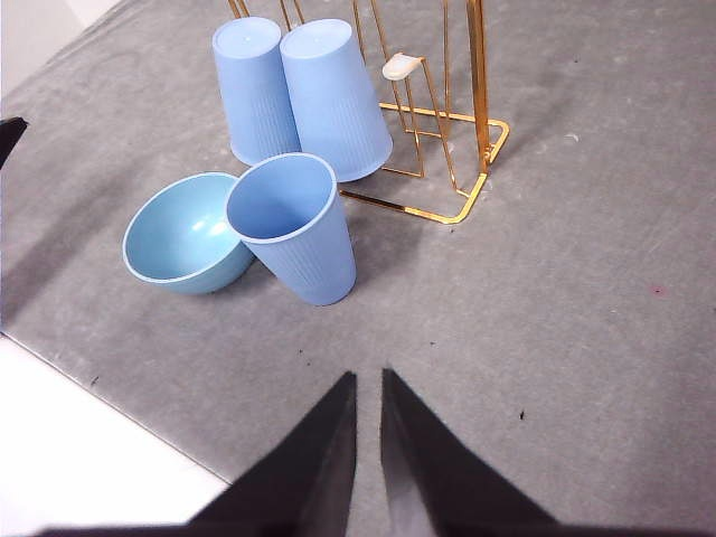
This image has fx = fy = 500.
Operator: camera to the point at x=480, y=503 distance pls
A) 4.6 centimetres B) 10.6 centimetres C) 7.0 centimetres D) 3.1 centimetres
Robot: C) 7.0 centimetres
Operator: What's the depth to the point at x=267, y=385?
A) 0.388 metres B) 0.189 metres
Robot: A) 0.388 metres
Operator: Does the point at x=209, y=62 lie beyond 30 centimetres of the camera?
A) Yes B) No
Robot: A) Yes
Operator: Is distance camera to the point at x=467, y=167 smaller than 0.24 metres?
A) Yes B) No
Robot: B) No
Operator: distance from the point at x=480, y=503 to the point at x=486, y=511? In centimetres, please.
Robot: 0.2 centimetres.
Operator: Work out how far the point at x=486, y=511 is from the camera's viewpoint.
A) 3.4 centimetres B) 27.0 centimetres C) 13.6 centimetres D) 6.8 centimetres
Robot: D) 6.8 centimetres
